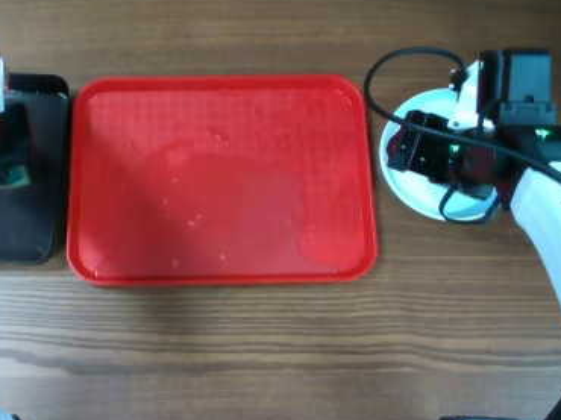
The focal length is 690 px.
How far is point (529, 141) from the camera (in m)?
0.561
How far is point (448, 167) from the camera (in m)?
0.717
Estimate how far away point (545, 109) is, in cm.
61.6
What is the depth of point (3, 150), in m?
0.790
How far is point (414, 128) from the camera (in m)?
0.751
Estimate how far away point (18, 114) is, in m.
0.802
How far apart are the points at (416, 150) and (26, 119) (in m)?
0.438
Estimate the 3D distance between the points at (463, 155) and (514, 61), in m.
0.113
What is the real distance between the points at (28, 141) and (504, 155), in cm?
50.7
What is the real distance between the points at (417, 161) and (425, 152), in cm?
1.3
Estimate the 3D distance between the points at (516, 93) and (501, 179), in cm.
8.5
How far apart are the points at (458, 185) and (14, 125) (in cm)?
50.2
